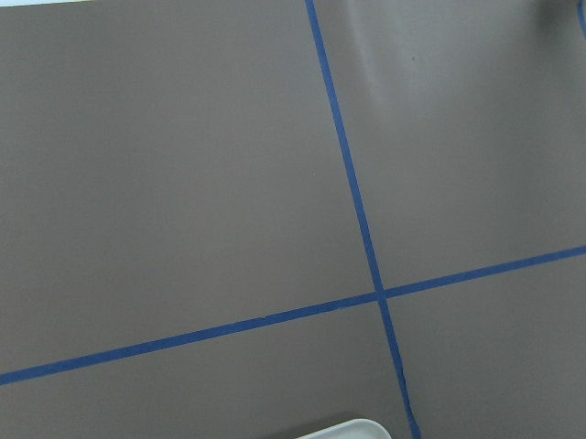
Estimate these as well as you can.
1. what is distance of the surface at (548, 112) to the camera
The camera is 0.56 meters from the surface at (548, 112).
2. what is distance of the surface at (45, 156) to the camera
The camera is 0.45 meters from the surface at (45, 156).
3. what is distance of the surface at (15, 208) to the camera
The camera is 0.43 meters from the surface at (15, 208).
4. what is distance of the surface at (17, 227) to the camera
The camera is 0.43 meters from the surface at (17, 227).
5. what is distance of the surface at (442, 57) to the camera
The camera is 0.55 meters from the surface at (442, 57).
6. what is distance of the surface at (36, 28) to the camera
The camera is 0.48 meters from the surface at (36, 28).
